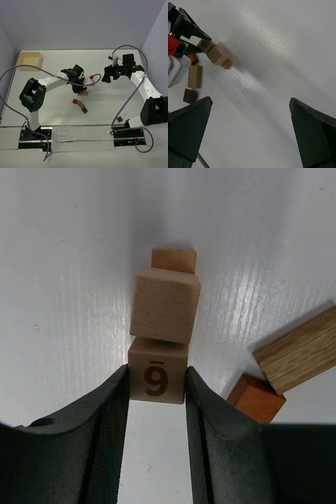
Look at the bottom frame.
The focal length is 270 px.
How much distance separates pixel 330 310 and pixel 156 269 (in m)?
0.109

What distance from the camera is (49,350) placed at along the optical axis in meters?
0.185

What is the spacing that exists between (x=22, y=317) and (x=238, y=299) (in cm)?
13.8

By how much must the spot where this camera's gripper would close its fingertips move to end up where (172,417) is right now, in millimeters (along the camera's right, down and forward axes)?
(9, 42, 54)

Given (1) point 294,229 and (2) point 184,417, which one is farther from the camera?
(2) point 184,417

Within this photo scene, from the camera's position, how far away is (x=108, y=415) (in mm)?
91

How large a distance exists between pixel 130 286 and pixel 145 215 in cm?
4.1

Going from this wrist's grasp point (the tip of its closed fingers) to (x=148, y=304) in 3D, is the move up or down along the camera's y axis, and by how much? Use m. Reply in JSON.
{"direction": "up", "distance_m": 0.033}

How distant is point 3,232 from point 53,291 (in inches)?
1.65

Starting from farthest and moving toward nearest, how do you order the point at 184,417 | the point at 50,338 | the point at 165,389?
1. the point at 184,417
2. the point at 50,338
3. the point at 165,389

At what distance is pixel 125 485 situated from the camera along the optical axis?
23.2 centimetres

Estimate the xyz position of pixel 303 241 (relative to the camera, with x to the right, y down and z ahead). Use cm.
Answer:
(7.7, -5.4, 15.4)

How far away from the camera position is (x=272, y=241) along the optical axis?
154 millimetres

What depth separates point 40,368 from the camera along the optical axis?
0.624 ft

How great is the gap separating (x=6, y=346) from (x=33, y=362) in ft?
0.067

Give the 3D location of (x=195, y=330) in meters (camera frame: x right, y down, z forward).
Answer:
(0.018, -0.003, 0.176)

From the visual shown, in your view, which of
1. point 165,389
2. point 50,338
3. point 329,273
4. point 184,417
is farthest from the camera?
point 184,417

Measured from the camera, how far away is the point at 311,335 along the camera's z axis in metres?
0.161

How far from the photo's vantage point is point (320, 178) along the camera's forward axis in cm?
14.2

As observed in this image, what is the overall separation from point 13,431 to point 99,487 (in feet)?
0.171

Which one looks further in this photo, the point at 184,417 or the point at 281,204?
the point at 184,417

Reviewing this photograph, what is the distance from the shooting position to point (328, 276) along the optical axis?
0.161 metres

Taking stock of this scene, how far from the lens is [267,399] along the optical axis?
17.8cm

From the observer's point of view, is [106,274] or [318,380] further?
[318,380]

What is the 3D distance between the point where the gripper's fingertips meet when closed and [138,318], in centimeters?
3.5

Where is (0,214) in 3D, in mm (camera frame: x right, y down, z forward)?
(-94, -68, 153)

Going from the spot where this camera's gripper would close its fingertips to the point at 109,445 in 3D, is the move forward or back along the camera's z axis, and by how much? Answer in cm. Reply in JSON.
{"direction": "back", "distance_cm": 5.5}
